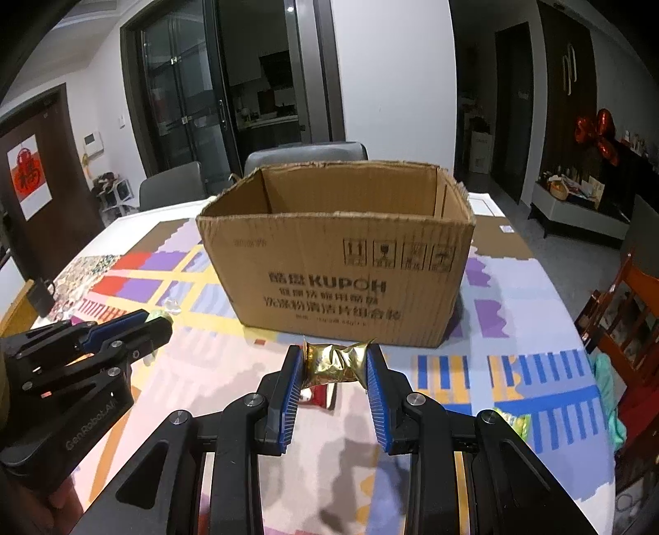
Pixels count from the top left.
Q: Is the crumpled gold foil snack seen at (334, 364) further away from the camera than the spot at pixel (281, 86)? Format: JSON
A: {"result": false}
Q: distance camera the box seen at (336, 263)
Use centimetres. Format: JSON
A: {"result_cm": 19.5}
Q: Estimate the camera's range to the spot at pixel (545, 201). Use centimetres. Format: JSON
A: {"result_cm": 151.5}
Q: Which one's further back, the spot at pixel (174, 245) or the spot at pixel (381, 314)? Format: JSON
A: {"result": "spot at pixel (174, 245)"}
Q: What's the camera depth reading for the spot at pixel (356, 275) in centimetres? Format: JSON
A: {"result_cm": 19.9}
